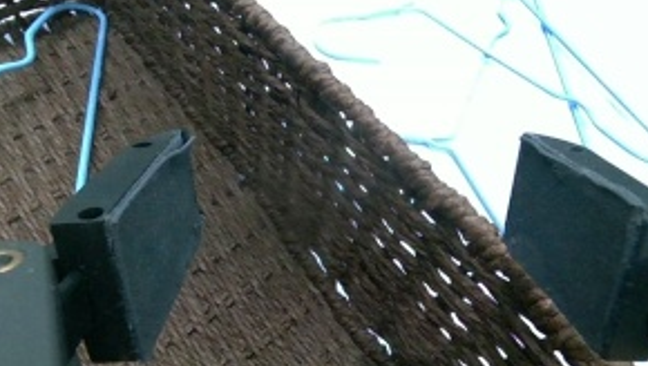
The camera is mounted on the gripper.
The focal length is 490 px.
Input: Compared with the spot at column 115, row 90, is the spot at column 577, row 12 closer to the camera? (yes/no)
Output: no
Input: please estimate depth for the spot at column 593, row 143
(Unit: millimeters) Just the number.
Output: 340
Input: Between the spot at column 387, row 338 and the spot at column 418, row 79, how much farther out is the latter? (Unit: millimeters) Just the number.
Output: 137
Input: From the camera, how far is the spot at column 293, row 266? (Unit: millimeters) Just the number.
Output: 248
